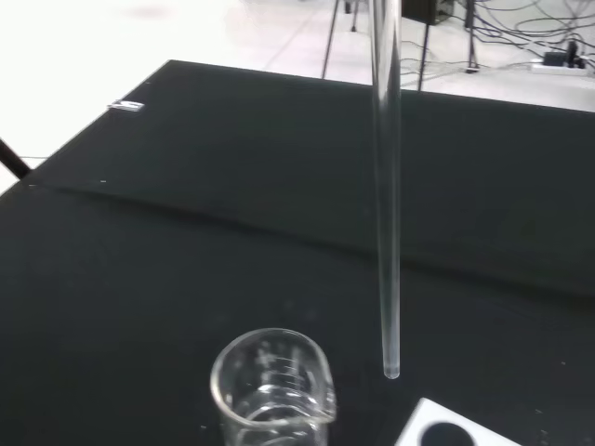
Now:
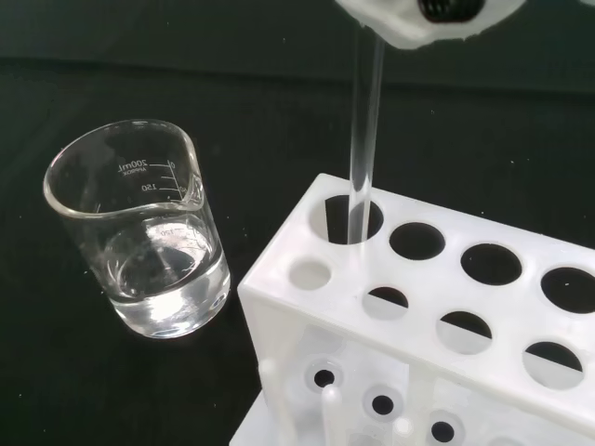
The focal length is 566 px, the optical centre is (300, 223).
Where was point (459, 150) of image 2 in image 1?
[521, 346]
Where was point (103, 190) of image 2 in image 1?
[243, 377]
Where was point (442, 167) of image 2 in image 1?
[506, 361]
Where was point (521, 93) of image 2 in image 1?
[573, 294]
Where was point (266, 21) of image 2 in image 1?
[349, 188]
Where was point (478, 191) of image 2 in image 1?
[537, 390]
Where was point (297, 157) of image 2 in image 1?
[379, 332]
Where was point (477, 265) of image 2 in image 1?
out of view
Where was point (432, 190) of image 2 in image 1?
[498, 384]
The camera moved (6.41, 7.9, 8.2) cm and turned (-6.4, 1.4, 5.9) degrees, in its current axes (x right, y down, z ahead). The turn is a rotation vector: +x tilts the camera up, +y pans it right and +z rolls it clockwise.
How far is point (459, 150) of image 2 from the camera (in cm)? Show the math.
Match in image 1: (521, 346)
Lens distortion: small
Corrected for the turn = (521, 346) rotated by (6.4, -1.4, -5.9) degrees = (510, 258)
Disparity in y = 258 - 150 = 108 px
Pixels from centre = 258 - 223 = 35 px
Depth = (focal length * move down - pixels from centre * move ahead) / disparity = (566 * 7.9 - 35 * 8.2) / 108 = (4471.4 - 287) / 108 = 4184.4 / 108 = 38.7 cm
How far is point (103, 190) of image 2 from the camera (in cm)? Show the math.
Match in image 1: (243, 377)
Lens distortion: small
Corrected for the turn = (243, 377) rotated by (6.4, -1.4, -5.9) degrees = (243, 317)
Disparity in x = 243 - 103 = 140 px
Pixels from centre = 243 - 300 = -57 px
Depth = (focal length * move right - pixels from centre * move ahead) / disparity = (566 * 6.41 - (-57) * 8.2) / 140 = (3628.06 - (-467.4)) / 140 = 4095.46 / 140 = 29.3 cm
